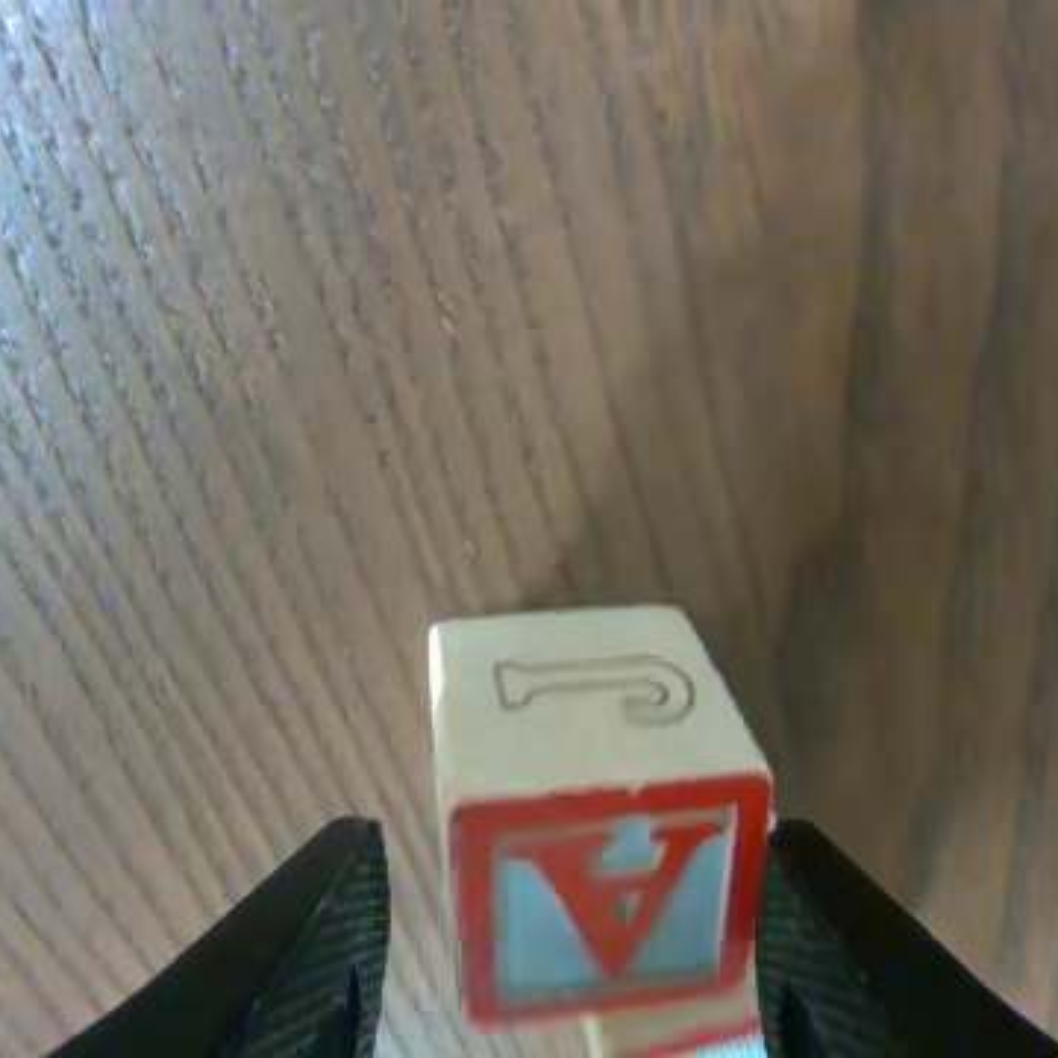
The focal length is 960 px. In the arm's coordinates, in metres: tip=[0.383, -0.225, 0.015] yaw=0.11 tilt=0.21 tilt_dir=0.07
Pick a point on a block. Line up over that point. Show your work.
Block: pixel (603, 777)
Going straight down, the gripper lands at: (553, 869)
Offset right in the picture ≈ 0.004 m
Offset up in the picture ≈ 0.014 m
Picture right, in the arm's axes = (cos(yaw), sin(yaw)) = (cos(0.11), sin(0.11)) = (0.994, 0.110)
Picture up, in the arm's axes = (-sin(yaw), cos(yaw)) = (-0.110, 0.994)
Move = offset right · picture right + offset up · picture up = 0.004 · (0.994, 0.110) + 0.014 · (-0.110, 0.994) = (0.002, 0.014) m
Goal = tip + move = (0.383, -0.225) + (0.002, 0.014) = (0.385, -0.211) m
Length of the move = √(0.002² + 0.014²) = 0.014 m
Already lined up (within 0.02 m)? 0.014 < 0.02, so yes
